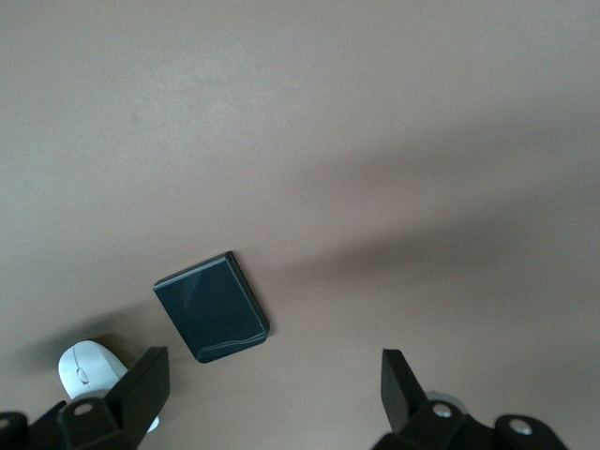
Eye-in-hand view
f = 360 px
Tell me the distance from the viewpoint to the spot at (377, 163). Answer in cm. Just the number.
27.8
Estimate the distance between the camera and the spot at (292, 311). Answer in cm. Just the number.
31.8
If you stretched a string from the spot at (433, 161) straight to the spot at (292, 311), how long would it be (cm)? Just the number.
17.0
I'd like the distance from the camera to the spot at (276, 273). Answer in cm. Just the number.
30.9
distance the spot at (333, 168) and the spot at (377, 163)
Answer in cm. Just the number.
3.4
